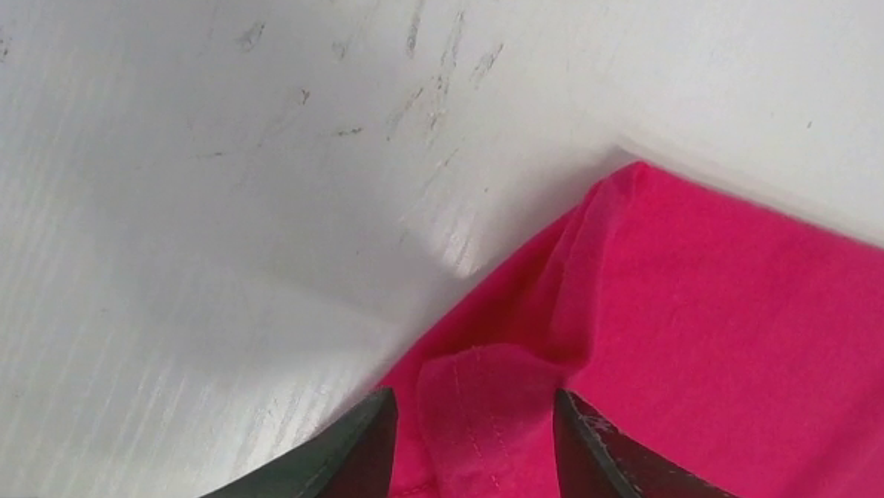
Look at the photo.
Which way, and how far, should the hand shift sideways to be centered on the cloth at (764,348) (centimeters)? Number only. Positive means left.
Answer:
-10.7
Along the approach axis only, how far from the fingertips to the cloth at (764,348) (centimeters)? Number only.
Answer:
5.1
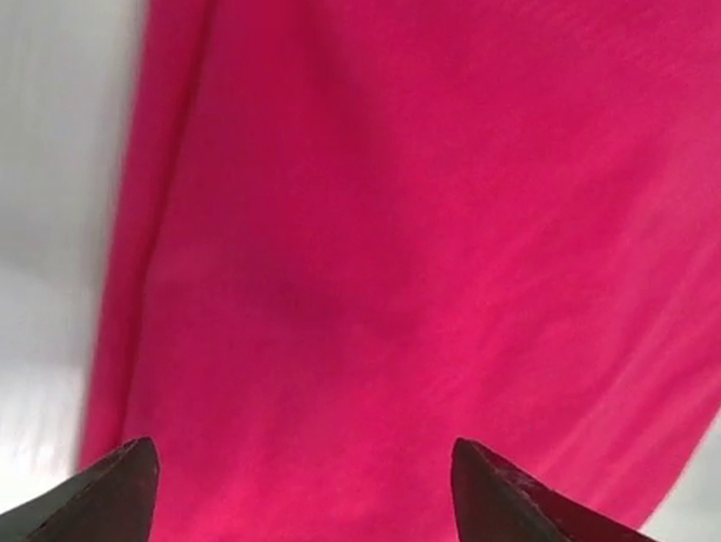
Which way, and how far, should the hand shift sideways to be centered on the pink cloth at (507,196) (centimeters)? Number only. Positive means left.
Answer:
-4.8
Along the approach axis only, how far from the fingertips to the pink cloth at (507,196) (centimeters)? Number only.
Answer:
5.3
